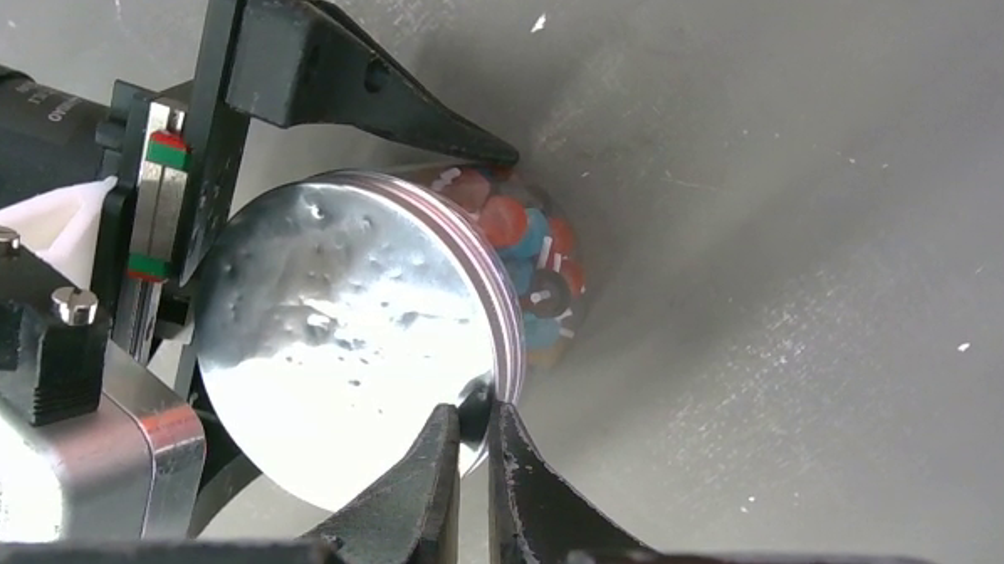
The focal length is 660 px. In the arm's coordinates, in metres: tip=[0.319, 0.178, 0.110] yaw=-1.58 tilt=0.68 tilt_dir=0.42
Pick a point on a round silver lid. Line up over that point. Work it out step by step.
Round silver lid: at (350, 343)
Going straight down, the gripper lands at: (557, 328)
Offset right in the picture ≈ -0.032 m
Offset up in the picture ≈ 0.014 m, ignoring height (the point only appears below the landing spot because of the viewpoint)
Picture right, in the arm's axes = (cos(yaw), sin(yaw)) = (cos(-1.58), sin(-1.58)) = (-0.009, -1.000)
Picture up, in the arm's axes = (-sin(yaw), cos(yaw)) = (1.000, -0.009)
Move = offset right × picture right + offset up × picture up = -0.032 × (-0.009, -1.000) + 0.014 × (1.000, -0.009) = (0.014, 0.032) m
New position = tip + move = (0.319, 0.178) + (0.014, 0.032) = (0.333, 0.210) m
Distance to move = √(0.014² + 0.032²) = 0.035 m
Lined up already (within 0.02 m)? 0.035 ≥ 0.02, so no
